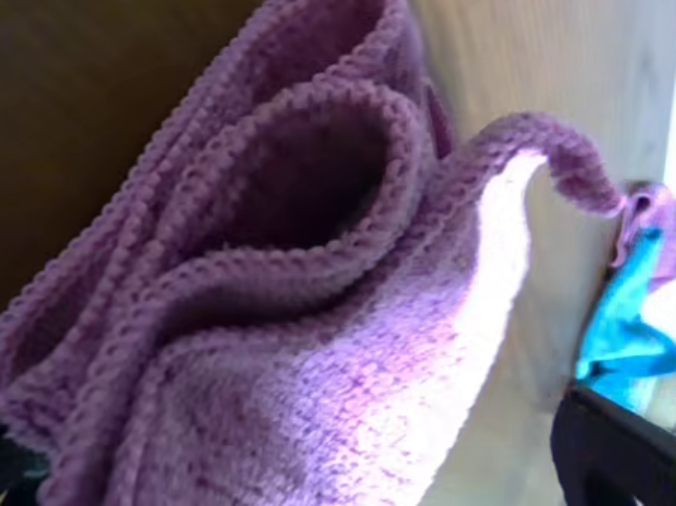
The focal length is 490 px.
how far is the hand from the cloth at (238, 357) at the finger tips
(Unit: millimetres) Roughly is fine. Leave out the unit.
26
